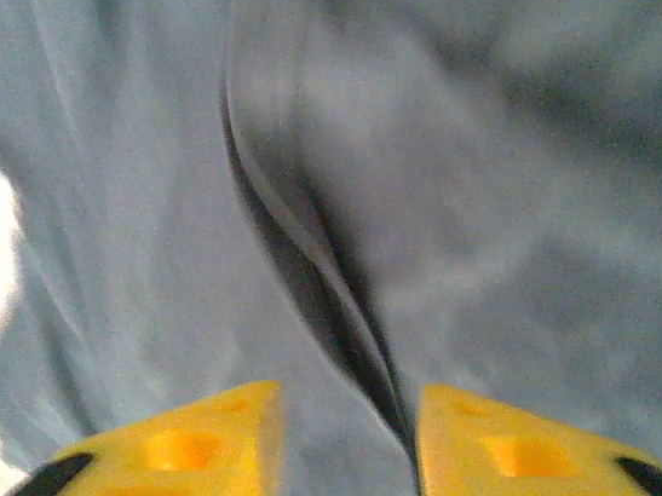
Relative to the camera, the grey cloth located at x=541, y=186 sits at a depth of 12.4cm.
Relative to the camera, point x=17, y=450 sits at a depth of 48.4cm.
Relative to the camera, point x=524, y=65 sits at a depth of 11.4cm.
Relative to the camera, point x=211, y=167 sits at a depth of 18.3cm.
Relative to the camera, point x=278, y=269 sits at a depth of 18.7cm.
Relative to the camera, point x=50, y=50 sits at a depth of 20.2cm.
